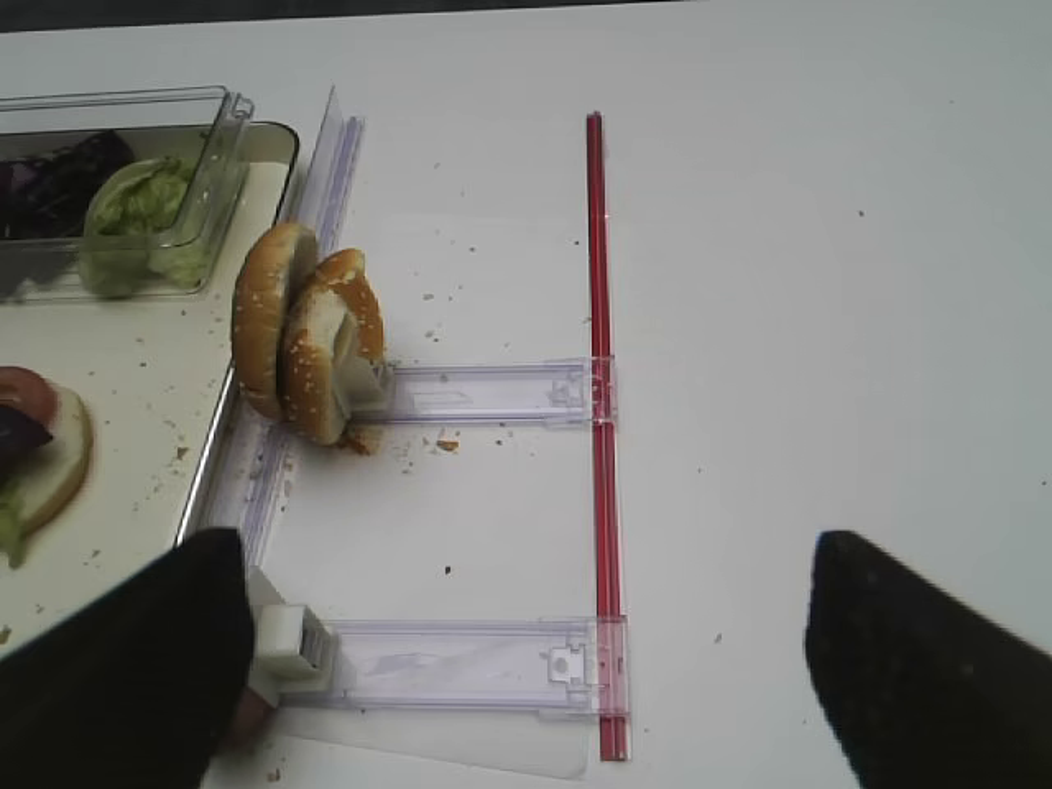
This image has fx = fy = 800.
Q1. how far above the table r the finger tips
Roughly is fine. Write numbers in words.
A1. twenty-two centimetres

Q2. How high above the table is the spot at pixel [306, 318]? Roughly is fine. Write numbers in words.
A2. eight centimetres

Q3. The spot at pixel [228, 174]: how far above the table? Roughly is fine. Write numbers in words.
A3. two centimetres

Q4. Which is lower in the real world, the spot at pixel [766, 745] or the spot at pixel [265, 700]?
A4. the spot at pixel [766, 745]

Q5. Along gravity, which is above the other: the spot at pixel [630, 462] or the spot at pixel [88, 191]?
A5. the spot at pixel [88, 191]

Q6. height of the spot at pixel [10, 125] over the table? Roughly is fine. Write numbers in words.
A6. three centimetres

